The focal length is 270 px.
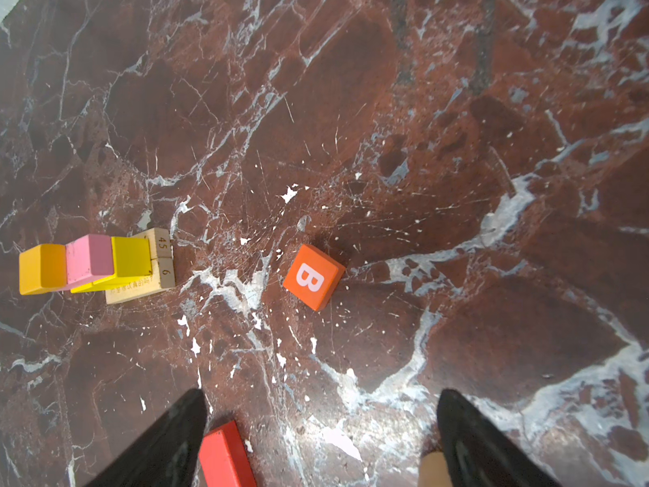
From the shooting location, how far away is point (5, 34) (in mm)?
399

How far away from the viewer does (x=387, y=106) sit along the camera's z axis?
0.580 feet

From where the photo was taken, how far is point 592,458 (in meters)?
0.131

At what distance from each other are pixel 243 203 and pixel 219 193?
26 millimetres

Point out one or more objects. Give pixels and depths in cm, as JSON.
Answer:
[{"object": "orange-red cube", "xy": [312, 276], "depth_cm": 17.3}, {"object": "red brick", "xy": [225, 457], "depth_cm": 19.1}]

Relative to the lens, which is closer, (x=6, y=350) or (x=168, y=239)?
(x=168, y=239)

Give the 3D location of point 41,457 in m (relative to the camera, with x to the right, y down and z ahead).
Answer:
(-0.326, 0.231, 0.305)

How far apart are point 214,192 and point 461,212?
0.184 meters

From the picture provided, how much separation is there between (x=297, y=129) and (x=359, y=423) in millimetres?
190

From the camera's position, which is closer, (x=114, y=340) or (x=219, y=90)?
(x=219, y=90)

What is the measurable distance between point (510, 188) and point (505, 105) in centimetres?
4.3

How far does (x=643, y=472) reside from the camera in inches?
4.90

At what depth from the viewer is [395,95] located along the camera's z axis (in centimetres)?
17.5

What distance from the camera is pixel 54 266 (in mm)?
192

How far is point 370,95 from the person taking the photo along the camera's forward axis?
18.1 centimetres

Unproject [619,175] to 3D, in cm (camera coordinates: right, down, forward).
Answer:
(13.9, -3.0, 13.3)

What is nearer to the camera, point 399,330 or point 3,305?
point 399,330

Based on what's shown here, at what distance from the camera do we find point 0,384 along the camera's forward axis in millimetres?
351
